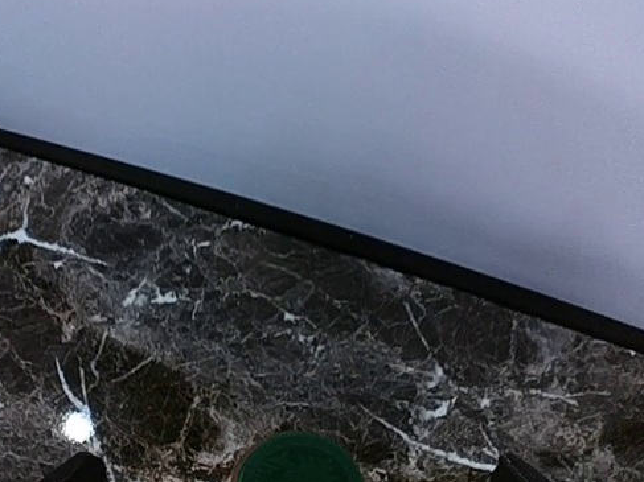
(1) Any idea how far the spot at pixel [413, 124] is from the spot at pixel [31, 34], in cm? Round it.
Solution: 33
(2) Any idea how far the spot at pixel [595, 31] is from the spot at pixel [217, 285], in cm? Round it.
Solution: 31
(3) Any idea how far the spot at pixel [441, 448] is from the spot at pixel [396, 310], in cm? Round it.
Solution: 11
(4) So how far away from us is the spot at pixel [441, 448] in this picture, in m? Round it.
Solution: 0.29
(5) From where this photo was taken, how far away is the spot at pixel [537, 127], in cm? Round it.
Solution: 25
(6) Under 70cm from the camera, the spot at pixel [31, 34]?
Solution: Yes.
